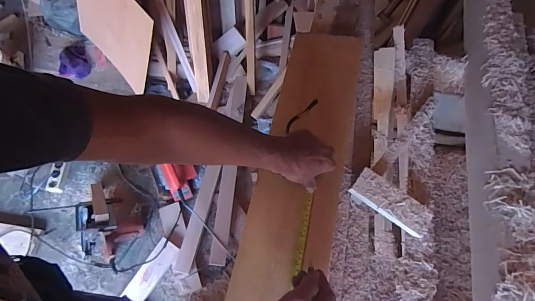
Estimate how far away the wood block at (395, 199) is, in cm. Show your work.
Edges: (355, 181), (429, 229)
True size ≈ 19.2 cm
Apparent size = √((429 − 355)² + (229 − 181)²) = 88 px
Focal length ≈ 340 px
Distance = focal length × true size ÷ apparent size = 340 × 19.2 ÷ 88 = 74.2 cm
